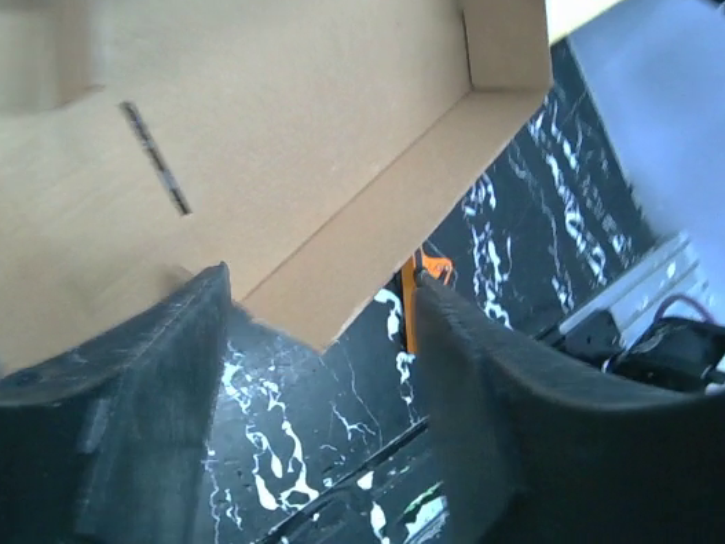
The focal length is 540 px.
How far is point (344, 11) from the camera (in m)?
0.31
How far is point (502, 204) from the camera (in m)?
0.52
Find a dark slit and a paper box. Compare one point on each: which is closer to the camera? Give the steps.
Dark slit: pixel (156, 159), depth ≈ 24.4 cm
Paper box: pixel (279, 62), depth ≈ 28.4 cm
Compare the depths: 24.4 < 28.4
Answer: dark slit
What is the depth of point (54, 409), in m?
0.06
